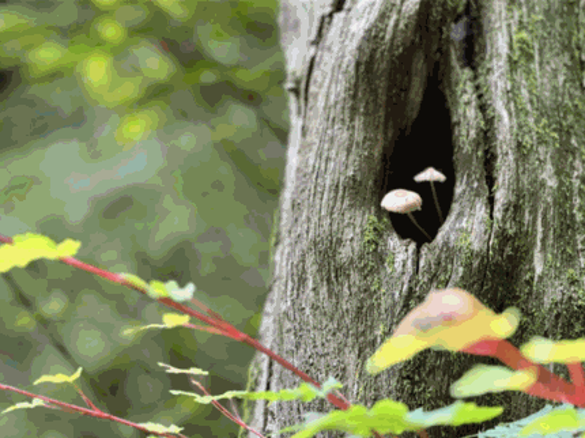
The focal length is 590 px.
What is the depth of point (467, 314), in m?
0.209
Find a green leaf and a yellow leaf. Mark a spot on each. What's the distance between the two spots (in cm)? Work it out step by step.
Green leaf: at (23, 255), depth ≈ 22.6 cm
Yellow leaf: at (444, 327), depth ≈ 21.2 cm
Gap across the image ≈ 15.8 cm
Depth gap = 22.6 - 21.2 = 1.4 cm
Distance = sqrt(gap across the image^2 + depth gap^2) = sqrt(15.8^2 + 1.4^2) = 15.9 cm
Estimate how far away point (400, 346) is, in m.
0.212
